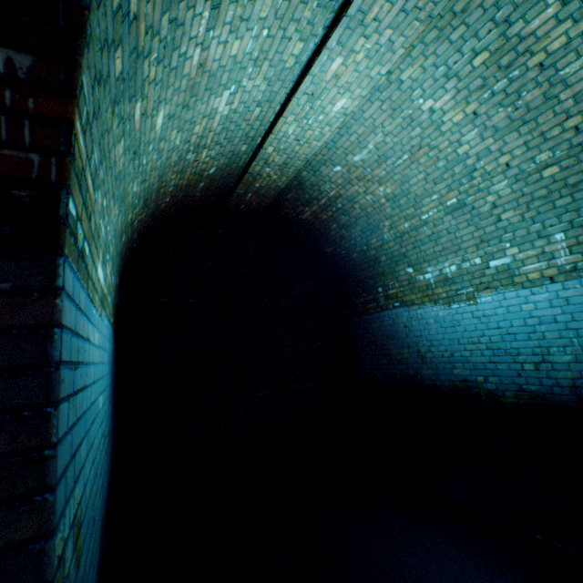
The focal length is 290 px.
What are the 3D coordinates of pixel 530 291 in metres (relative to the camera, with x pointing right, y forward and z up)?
(3.00, 3.65, 0.01)

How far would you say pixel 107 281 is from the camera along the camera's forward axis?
7.21 ft

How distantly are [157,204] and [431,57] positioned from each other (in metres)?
3.70

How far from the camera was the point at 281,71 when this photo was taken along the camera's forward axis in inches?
122

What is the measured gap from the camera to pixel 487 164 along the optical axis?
368cm

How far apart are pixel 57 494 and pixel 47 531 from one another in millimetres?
69

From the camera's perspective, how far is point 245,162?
181 inches

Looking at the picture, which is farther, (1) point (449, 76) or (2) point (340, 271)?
(2) point (340, 271)

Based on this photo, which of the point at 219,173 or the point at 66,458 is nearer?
the point at 66,458

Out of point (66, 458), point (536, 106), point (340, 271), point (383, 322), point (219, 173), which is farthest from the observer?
point (340, 271)

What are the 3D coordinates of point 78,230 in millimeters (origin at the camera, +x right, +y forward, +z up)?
(-687, 941, 198)

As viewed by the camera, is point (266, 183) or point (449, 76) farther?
point (266, 183)

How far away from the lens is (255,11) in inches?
89.6

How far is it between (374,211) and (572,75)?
9.01 ft

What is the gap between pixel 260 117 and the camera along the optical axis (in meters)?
3.69

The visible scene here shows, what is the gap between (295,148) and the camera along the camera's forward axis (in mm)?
4234

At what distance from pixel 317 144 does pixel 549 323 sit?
149 inches

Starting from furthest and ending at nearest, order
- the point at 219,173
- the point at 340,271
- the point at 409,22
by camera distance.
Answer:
the point at 340,271 → the point at 219,173 → the point at 409,22

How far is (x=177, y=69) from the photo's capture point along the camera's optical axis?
212 centimetres

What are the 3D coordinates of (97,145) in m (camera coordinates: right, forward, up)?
(-0.81, 1.21, 0.61)

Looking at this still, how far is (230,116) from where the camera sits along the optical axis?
3395 millimetres

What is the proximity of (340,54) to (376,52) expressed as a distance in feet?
1.23

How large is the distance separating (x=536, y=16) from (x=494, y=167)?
1415 mm
